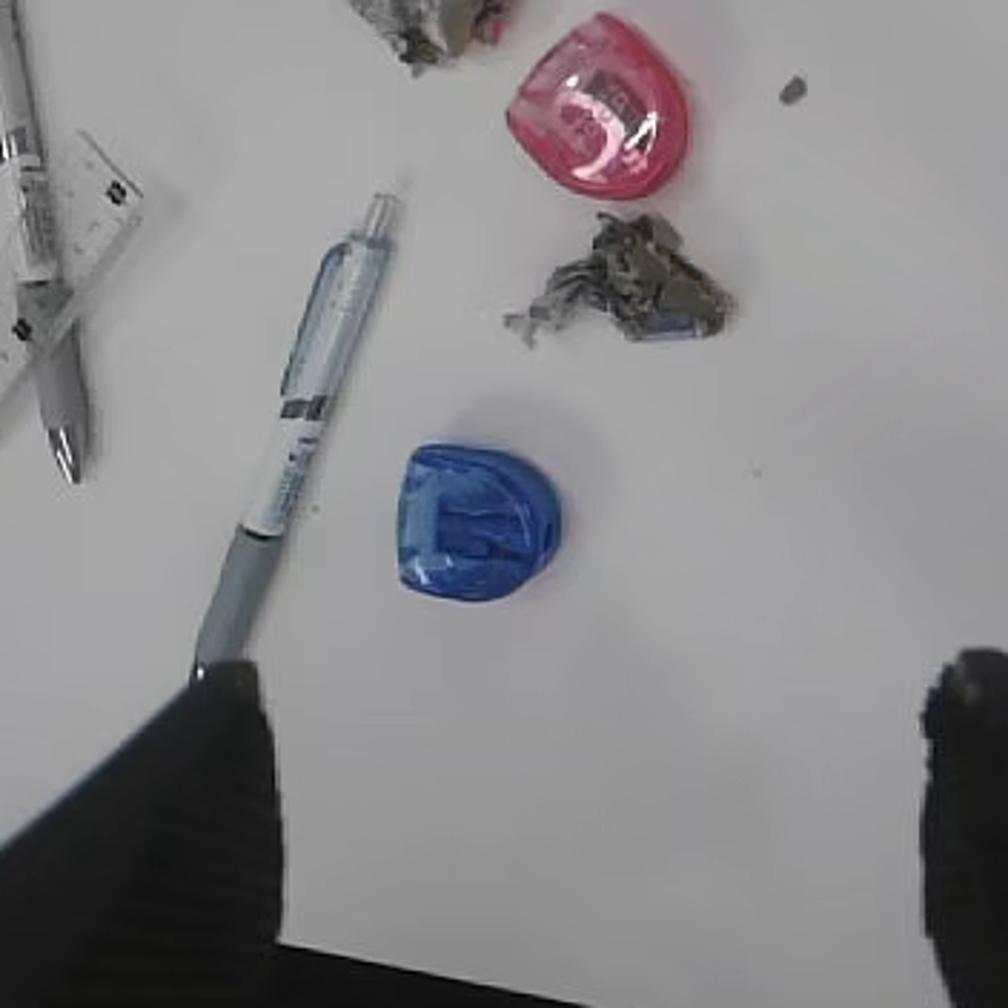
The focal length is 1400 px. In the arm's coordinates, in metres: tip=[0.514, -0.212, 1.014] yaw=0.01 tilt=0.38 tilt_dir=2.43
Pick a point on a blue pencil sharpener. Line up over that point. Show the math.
Blue pencil sharpener: at (476, 514)
Spot straight below the gripper: (847, 344)
Offset right in the image ≈ -0.088 m
Offset up in the image ≈ -0.043 m
Image right, in the arm's axes = (cos(yaw), sin(yaw)) = (cos(0.01), sin(0.01)) = (1.000, 0.010)
Image up, in the arm's axes = (-sin(yaw), cos(yaw)) = (-0.010, 1.000)
Move = offset right × image right + offset up × image up = -0.088 × (1.000, 0.010) + (-0.043) × (-0.010, 1.000) = (-0.088, -0.044) m
Goal = tip + move = (0.514, -0.212) + (-0.088, -0.044) = (0.426, -0.256) m
Distance to move = √((-0.088)² + (-0.044)²) = 0.098 m
Lined up already (within 0.02 m)? 0.098 ≥ 0.02, so no
